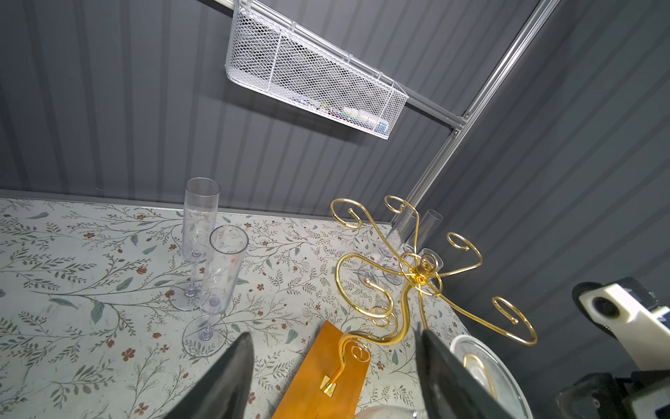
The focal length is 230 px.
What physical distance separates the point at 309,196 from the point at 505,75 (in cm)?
73.1

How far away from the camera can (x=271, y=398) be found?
0.396 metres

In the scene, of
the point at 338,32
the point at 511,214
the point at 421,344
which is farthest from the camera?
the point at 511,214

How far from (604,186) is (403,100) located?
515mm

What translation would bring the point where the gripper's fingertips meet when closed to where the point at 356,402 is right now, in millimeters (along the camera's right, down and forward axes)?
(39, 277, 334)

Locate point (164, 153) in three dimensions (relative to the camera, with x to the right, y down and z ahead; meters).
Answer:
(-0.406, -0.125, 0.558)

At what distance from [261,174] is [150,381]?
0.481 meters

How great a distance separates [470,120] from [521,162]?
0.718 feet

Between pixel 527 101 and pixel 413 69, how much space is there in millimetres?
367

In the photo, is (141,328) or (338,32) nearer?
(141,328)

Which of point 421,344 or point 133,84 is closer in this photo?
point 421,344

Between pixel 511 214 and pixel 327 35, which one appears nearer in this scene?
pixel 327 35

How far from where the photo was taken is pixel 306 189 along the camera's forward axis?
78.3cm

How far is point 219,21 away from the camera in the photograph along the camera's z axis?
17.71 inches

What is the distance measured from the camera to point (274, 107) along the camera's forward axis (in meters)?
0.585

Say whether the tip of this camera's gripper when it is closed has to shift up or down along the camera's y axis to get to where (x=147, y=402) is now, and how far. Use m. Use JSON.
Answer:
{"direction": "down", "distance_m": 0.205}

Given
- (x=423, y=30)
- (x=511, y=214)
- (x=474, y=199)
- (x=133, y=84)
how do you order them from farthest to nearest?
(x=474, y=199)
(x=511, y=214)
(x=423, y=30)
(x=133, y=84)

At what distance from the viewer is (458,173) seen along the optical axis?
0.868m

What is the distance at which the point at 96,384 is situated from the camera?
325mm

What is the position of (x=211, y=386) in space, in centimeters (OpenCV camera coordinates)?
(-3.5, 4.7, 6.7)

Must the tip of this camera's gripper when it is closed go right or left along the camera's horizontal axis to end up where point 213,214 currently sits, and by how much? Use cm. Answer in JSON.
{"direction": "left", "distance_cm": 19.1}

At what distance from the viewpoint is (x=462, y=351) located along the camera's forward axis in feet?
0.638

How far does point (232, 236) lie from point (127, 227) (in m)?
0.379

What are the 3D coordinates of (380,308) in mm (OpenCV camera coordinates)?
(123, 253, 645)

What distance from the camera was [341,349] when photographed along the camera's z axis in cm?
37.9

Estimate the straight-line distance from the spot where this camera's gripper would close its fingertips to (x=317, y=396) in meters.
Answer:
0.405

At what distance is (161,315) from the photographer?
1.373ft
